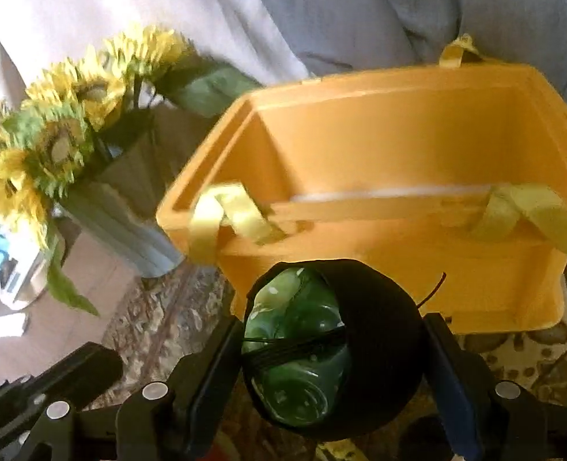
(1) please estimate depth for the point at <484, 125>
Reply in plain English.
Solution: From the lens, the point at <484, 125> is about 11.3 in away.
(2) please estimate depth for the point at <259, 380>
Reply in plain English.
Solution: From the lens, the point at <259, 380> is about 3.9 in away.
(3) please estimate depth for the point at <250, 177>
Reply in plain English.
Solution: From the lens, the point at <250, 177> is about 13.1 in away.
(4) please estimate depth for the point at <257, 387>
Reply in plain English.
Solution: From the lens, the point at <257, 387> is about 3.9 in away.
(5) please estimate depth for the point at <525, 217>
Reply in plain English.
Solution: From the lens, the point at <525, 217> is about 5.8 in away.
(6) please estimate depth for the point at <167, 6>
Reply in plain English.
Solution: From the lens, the point at <167, 6> is about 12.2 in away.
